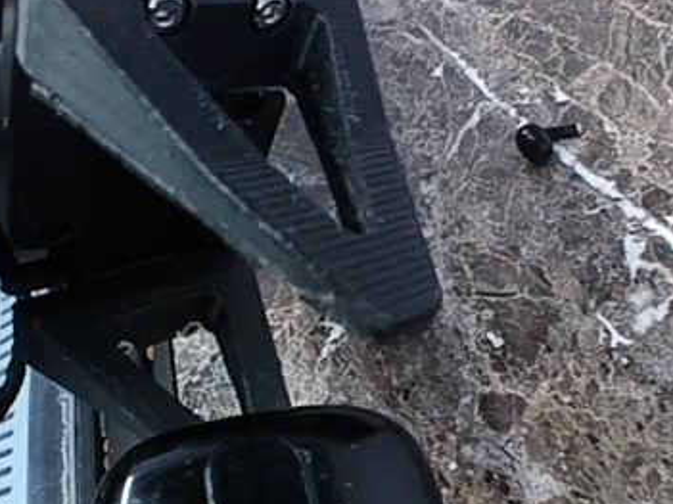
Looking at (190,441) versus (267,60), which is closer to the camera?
(190,441)

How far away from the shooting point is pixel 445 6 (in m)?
0.38

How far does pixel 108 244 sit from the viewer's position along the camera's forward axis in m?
0.15

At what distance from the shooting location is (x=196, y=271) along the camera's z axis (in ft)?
0.54

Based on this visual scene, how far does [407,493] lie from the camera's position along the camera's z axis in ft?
0.29

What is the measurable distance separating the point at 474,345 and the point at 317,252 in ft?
0.56

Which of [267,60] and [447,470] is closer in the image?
[267,60]

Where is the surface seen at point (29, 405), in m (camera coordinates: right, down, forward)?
(-0.158, 0.080, 0.309)

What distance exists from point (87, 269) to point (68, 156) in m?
0.04

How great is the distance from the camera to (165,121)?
0.09 m

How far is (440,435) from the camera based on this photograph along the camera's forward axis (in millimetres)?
232

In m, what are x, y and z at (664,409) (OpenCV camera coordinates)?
(0.115, 0.053, 0.206)

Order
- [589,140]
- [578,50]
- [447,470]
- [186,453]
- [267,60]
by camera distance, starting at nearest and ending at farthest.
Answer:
[186,453] < [267,60] < [447,470] < [589,140] < [578,50]

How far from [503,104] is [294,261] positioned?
253 millimetres

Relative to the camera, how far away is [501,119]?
1.013 feet

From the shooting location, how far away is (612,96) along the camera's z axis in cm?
29.2

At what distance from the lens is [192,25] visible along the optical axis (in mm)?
108

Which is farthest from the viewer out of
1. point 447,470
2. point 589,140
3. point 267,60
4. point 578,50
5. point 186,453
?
point 578,50

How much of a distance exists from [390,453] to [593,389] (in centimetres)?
15.4

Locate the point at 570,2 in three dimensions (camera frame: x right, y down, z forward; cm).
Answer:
(13.4, -14.0, 34.0)

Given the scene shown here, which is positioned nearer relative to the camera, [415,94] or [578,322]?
[578,322]

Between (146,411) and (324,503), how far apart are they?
0.198 feet
